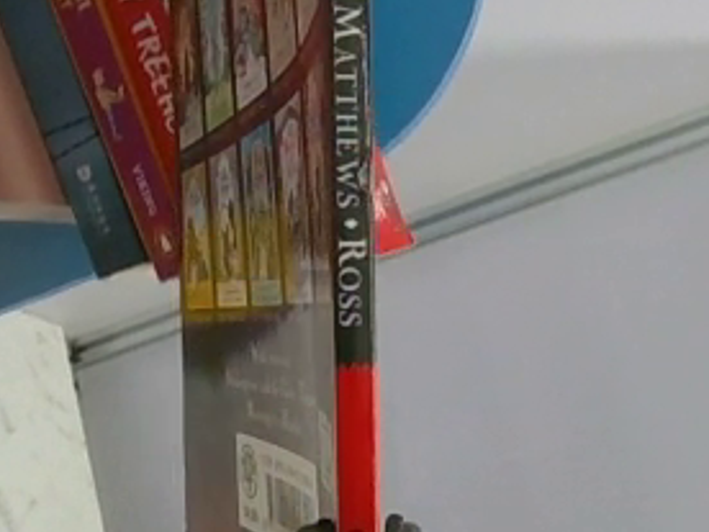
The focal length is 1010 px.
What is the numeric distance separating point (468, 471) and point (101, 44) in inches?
30.48

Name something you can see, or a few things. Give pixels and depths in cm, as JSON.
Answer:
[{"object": "grey back cover", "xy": [247, 399], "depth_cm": 18.1}]

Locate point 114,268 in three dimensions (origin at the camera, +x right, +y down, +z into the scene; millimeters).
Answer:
(-65, 1, 275)

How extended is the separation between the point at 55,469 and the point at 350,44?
0.913 metres

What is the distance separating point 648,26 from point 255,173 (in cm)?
71.4

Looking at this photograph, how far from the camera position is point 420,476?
0.993 meters

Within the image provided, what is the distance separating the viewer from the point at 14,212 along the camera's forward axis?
26.1 centimetres

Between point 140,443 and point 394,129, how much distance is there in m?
0.772

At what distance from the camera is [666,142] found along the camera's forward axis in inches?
38.82

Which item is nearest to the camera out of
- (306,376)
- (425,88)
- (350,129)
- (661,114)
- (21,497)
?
(350,129)

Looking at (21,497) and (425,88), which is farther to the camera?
(21,497)

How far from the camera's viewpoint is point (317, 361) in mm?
137

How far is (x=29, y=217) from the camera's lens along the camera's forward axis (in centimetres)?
27.2

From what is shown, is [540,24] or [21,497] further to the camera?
[21,497]

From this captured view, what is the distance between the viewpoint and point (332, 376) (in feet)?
0.405

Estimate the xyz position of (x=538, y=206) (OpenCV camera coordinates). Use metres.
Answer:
(0.183, -0.057, 1.020)

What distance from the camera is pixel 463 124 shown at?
2.912ft

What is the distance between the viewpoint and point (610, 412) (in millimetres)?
951
